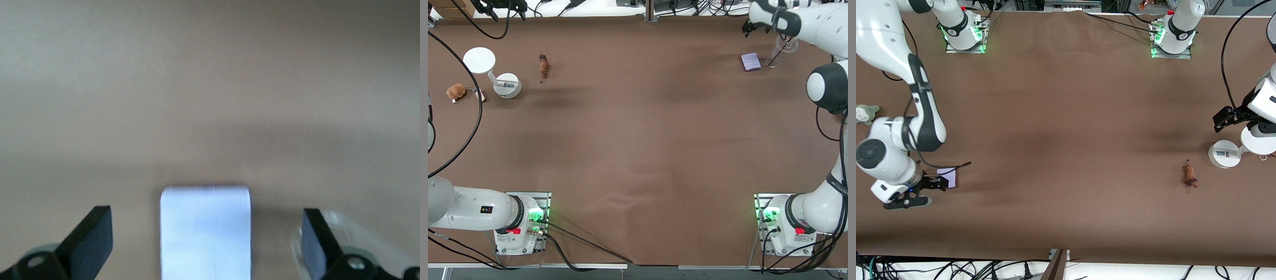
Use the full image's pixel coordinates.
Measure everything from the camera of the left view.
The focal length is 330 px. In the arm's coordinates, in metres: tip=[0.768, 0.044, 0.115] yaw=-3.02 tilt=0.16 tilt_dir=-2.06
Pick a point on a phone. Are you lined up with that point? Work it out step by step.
Phone: at (205, 239)
Going straight down, the gripper lands at: (205, 168)
Offset right in the picture ~ -0.001 m
Offset up in the picture ~ -0.055 m
Picture right, in the arm's axes = (cos(yaw), sin(yaw)) = (cos(-3.02), sin(-3.02)) = (-0.993, -0.121)
Picture up, in the arm's axes = (-sin(yaw), cos(yaw)) = (0.121, -0.993)
Move = offset right * picture right + offset up * picture up = -0.001 * (-0.993, -0.121) + (-0.055) * (0.121, -0.993) = (-0.006, 0.055) m
Goal = tip + move = (0.768, 0.044) + (-0.006, 0.055) = (0.762, 0.099) m
Distance to move = sqrt((-0.006)**2 + 0.055**2) = 0.055 m
Lined up (within 0.02 m)? 0.055 >= 0.02, so no
